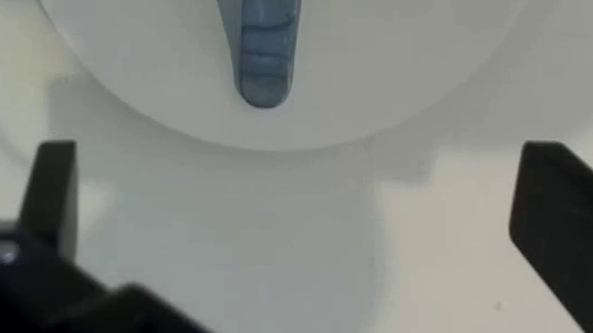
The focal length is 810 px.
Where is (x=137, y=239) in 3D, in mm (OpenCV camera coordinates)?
(-78, 36, 396)

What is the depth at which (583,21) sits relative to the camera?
0.348 m

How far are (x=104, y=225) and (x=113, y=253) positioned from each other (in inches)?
0.68

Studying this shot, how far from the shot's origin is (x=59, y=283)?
0.105 meters

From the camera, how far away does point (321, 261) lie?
404 millimetres

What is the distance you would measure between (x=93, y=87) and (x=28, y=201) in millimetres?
238

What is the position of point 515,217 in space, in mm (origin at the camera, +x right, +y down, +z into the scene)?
(42, 10, 174)

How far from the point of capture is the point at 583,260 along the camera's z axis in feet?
0.485

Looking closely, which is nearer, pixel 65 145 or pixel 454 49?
pixel 65 145

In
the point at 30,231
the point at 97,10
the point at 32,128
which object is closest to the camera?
the point at 30,231

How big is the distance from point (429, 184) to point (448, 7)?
0.277ft

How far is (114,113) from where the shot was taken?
363 mm

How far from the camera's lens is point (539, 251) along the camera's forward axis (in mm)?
163

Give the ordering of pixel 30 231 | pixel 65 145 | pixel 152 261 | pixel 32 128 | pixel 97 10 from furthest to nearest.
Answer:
pixel 152 261 → pixel 32 128 → pixel 97 10 → pixel 65 145 → pixel 30 231

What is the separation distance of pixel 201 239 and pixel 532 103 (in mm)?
160

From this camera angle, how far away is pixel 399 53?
348 millimetres

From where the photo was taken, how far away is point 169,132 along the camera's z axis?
1.210 feet

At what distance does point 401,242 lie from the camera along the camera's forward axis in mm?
399

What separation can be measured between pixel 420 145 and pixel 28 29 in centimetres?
18.1

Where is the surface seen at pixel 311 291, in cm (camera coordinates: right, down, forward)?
(0.6, 6.0, 41.3)

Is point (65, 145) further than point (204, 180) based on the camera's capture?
No

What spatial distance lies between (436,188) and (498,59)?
65 millimetres

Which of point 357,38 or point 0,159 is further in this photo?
point 0,159
